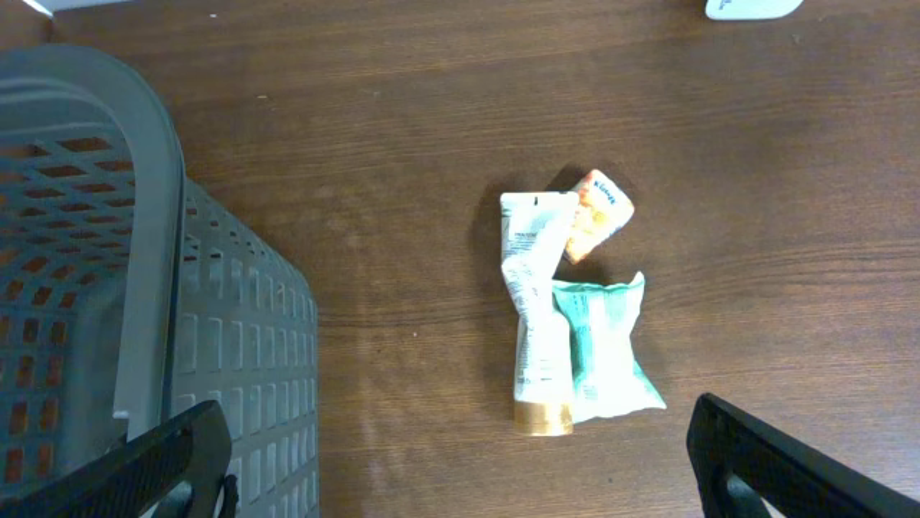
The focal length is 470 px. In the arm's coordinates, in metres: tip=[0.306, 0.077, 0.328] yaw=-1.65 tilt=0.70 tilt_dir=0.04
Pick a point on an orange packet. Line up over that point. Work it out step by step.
Orange packet: at (605, 210)
Spot straight below the gripper: (497, 384)
Offset right in the picture ≈ 0.100 m
Offset up in the picture ≈ 0.152 m
Picture right, in the arm's axes = (cos(yaw), sin(yaw)) = (cos(-1.65), sin(-1.65)) = (-0.079, -0.997)
Picture up, in the arm's axes = (-sin(yaw), cos(yaw)) = (0.997, -0.079)
Move = offset right × picture right + offset up × picture up = 0.100 × (-0.079, -0.997) + 0.152 × (0.997, -0.079) = (0.144, -0.112) m
New position = tip + move = (0.306, 0.077) + (0.144, -0.112) = (0.450, -0.035) m
Length of the move = √(0.144² + (-0.112)²) = 0.182 m
Already lined up (within 0.02 m)? 0.182 ≥ 0.02, so no
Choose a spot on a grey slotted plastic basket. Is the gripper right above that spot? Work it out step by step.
Grey slotted plastic basket: at (158, 310)
Spot straight below the gripper: (497, 384)
Offset right in the picture ≈ -0.113 m
Offset up in the picture ≈ 0.031 m
Picture right, in the arm's axes = (cos(yaw), sin(yaw)) = (cos(-1.65), sin(-1.65)) = (-0.079, -0.997)
Picture up, in the arm's axes = (-sin(yaw), cos(yaw)) = (0.997, -0.079)
Move = offset right × picture right + offset up × picture up = -0.113 × (-0.079, -0.997) + 0.031 × (0.997, -0.079) = (0.040, 0.110) m
New position = tip + move = (0.306, 0.077) + (0.040, 0.110) = (0.346, 0.187) m
Length of the move = √(0.040² + 0.110²) = 0.117 m
Lined up (within 0.02 m)? 0.117 ≥ 0.02, so no
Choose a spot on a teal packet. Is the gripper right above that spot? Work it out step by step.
Teal packet: at (614, 389)
Spot straight below the gripper: (497, 384)
Offset right in the picture ≈ 0.094 m
Offset up in the picture ≈ -0.002 m
Picture right, in the arm's axes = (cos(yaw), sin(yaw)) = (cos(-1.65), sin(-1.65)) = (-0.079, -0.997)
Picture up, in the arm's axes = (-sin(yaw), cos(yaw)) = (0.997, -0.079)
Move = offset right × picture right + offset up × picture up = 0.094 × (-0.079, -0.997) + (-0.002) × (0.997, -0.079) = (-0.009, -0.094) m
New position = tip + move = (0.306, 0.077) + (-0.009, -0.094) = (0.297, -0.017) m
Length of the move = √((-0.009)² + (-0.094)²) = 0.094 m
Lined up (within 0.02 m)? 0.094 ≥ 0.02, so no
